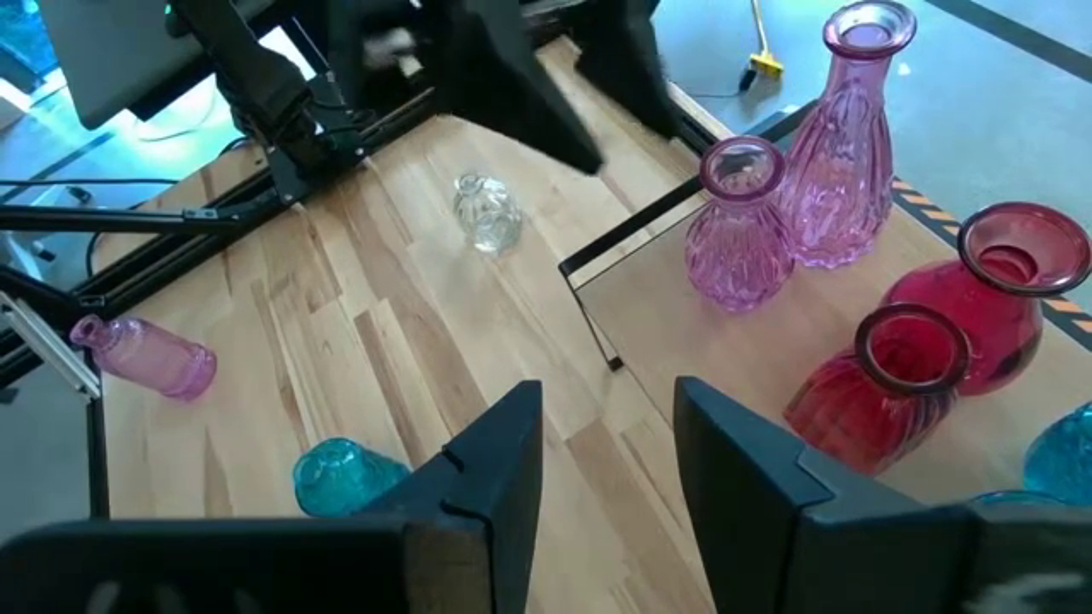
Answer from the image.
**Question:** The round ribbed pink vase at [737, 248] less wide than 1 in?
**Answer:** no

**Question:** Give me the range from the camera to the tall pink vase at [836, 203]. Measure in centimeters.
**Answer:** Close to 29.8 cm.

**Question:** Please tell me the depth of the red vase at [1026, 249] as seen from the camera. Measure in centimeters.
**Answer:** It's roughly 21.8 cm from the lens.

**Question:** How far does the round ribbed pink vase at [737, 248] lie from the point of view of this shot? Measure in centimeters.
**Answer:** The round ribbed pink vase at [737, 248] sits about 29.5 cm away.

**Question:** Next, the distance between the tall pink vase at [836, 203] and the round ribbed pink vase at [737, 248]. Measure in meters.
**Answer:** I get 0.060 m.

